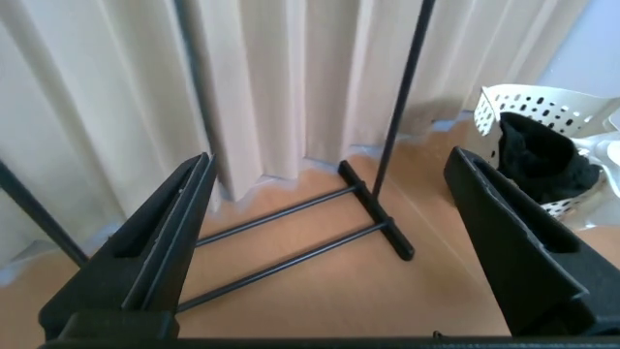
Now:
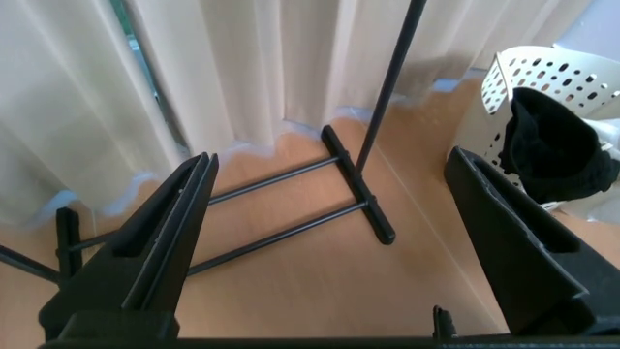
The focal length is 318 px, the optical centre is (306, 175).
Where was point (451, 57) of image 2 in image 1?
[445, 100]
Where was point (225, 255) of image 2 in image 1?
[259, 273]
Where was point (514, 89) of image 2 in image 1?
[501, 113]
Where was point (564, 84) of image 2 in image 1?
[544, 115]
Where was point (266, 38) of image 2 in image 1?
[295, 83]
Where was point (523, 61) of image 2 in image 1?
[506, 97]
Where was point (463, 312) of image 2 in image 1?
[486, 319]
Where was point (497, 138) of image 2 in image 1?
[493, 155]
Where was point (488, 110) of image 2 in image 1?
[481, 133]
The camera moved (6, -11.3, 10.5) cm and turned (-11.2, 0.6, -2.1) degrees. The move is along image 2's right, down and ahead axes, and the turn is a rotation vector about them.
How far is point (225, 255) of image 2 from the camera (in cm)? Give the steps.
Same point in image 1: (259, 273)
Lens distortion: small
Without the rotation = (259, 273) rotated by (11.2, -0.6, 2.1) degrees = (255, 206)
Parallax in y = 206 − 255 = -49 px
Pixels from centre = 206 − 175 = 31 px
Depth = (focal length × move down − pixels from centre × move ahead) ÷ parallax = (318 × (-11.3) − 31 × 10.5) ÷ (-49) = (-3593.4 − 325.5) ÷ (-49) = -3918.9 ÷ (-49) = 80.0 cm
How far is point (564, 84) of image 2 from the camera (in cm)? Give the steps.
Same point in image 1: (544, 115)
Lens distortion: small
Without the rotation = (544, 115) rotated by (11.2, -0.6, 2.1) degrees = (555, 57)
Parallax in y = 57 − 84 = -27 px
Pixels from centre = 57 − 175 = -118 px
Depth = (focal length × move down − pixels from centre × move ahead) ÷ parallax = (318 × (-11.3) − (-118) × 10.5) ÷ (-27) = (-3593.4 − (-1239)) ÷ (-27) = -2354.4 ÷ (-27) = 87.2 cm
